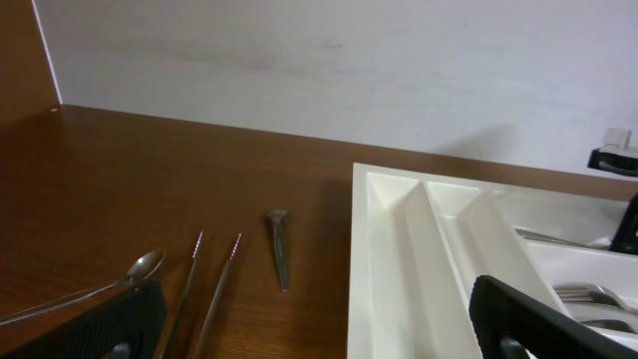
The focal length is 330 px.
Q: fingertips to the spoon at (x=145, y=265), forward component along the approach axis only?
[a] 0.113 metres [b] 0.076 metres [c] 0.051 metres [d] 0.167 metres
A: [d] 0.167 metres
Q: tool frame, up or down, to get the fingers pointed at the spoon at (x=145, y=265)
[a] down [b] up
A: [a] down
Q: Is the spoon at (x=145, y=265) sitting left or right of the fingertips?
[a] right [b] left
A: [b] left
